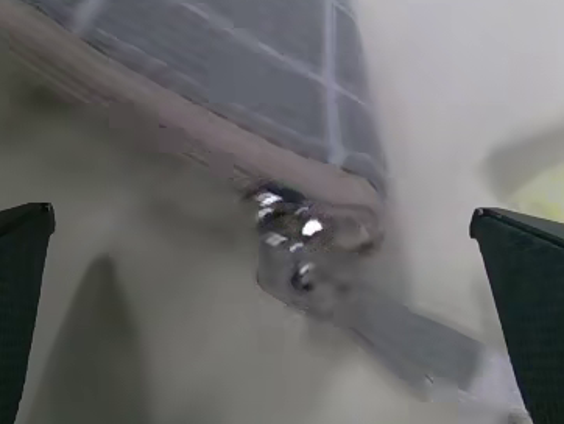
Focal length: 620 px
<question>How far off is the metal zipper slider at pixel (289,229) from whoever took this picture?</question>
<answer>0.109 m</answer>
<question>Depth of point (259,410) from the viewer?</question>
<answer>0.111 m</answer>
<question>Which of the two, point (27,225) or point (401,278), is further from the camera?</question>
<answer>point (401,278)</answer>
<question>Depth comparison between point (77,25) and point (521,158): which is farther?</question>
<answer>point (521,158)</answer>
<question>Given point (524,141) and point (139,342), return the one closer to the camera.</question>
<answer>point (139,342)</answer>
